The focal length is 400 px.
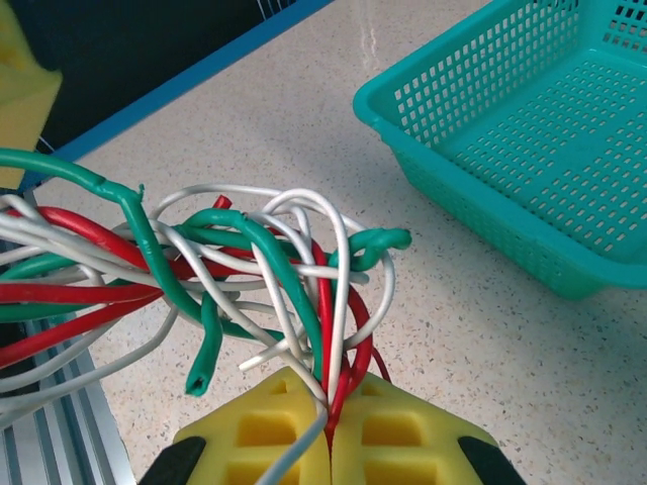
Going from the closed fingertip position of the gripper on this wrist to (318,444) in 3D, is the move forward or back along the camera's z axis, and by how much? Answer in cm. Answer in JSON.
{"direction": "back", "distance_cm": 3.1}

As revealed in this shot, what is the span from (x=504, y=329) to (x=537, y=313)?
2.9 cm

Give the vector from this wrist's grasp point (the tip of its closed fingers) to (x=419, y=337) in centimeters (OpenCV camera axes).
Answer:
(7.4, 3.9, 22.5)

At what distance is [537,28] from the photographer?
405mm

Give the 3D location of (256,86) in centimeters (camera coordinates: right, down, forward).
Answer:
(-10.2, -23.7, 58.3)

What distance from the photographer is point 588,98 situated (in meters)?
0.414

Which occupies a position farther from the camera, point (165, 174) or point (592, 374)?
point (165, 174)

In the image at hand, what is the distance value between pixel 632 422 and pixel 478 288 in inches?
5.14

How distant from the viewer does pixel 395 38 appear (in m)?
0.569

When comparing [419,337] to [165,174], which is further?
[165,174]

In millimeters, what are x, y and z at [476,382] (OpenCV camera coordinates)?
(111, 100, 289)

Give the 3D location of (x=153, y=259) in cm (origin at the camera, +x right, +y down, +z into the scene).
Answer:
(-2.9, 0.2, 6.5)

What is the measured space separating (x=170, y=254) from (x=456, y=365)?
277mm

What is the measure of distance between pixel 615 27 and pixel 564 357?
1.243ft

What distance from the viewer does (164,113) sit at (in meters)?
0.600

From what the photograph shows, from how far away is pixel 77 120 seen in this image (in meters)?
0.630

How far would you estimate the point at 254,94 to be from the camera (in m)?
0.572

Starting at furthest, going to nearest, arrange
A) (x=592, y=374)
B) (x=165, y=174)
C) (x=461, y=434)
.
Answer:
(x=165, y=174) > (x=592, y=374) > (x=461, y=434)

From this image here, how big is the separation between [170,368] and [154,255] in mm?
326

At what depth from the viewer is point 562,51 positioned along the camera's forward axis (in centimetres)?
43.9

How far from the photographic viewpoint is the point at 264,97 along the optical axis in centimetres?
56.1

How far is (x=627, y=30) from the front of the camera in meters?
0.421

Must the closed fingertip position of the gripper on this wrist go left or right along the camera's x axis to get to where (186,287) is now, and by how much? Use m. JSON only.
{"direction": "left", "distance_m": 0.027}

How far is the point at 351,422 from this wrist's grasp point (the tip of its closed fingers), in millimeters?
26

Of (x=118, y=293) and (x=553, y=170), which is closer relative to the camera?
(x=118, y=293)

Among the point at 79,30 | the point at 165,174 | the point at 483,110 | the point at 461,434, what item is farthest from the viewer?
the point at 79,30

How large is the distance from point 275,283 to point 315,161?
410mm
